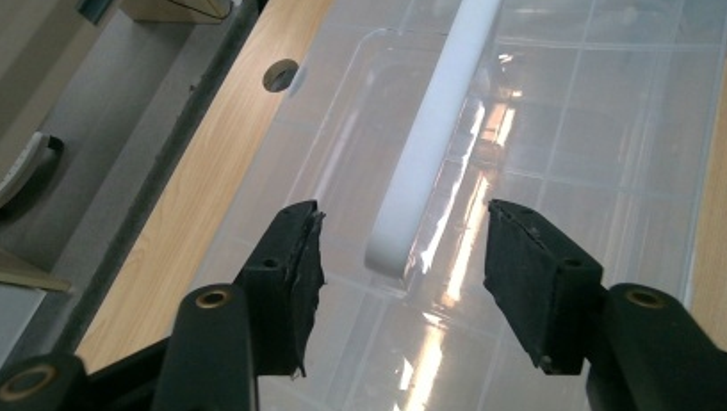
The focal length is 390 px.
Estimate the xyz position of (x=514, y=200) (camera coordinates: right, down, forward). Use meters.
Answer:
(0.126, -0.004, 0.323)

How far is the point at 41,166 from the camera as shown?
1.57 meters

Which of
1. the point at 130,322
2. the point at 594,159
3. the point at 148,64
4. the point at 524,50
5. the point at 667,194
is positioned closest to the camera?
the point at 667,194

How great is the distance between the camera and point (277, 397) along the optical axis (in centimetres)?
32.5

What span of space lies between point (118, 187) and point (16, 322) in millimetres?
510

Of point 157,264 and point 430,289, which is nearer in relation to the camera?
point 430,289

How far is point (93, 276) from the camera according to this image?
127.6 cm

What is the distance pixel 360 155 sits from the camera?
391mm

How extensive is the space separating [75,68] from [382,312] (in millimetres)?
1357

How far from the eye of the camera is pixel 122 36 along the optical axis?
1.79m

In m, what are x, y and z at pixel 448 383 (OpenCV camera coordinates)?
(0.063, 0.133, 0.287)

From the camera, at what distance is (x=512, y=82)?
0.36m

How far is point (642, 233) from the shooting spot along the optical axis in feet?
0.93

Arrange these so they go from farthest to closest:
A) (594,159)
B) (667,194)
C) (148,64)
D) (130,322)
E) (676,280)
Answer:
(148,64) > (130,322) > (594,159) > (667,194) > (676,280)

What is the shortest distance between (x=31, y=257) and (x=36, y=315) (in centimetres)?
32.2

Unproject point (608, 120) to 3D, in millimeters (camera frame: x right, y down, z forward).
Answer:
(205, -72, 322)

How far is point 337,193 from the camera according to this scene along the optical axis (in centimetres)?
38.2

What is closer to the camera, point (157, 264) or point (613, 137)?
point (613, 137)

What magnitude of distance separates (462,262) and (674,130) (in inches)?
7.67

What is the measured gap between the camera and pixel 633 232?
28.4cm

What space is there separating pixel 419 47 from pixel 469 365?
0.32 m

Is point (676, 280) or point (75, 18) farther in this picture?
point (75, 18)

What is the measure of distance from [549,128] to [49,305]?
153.2cm
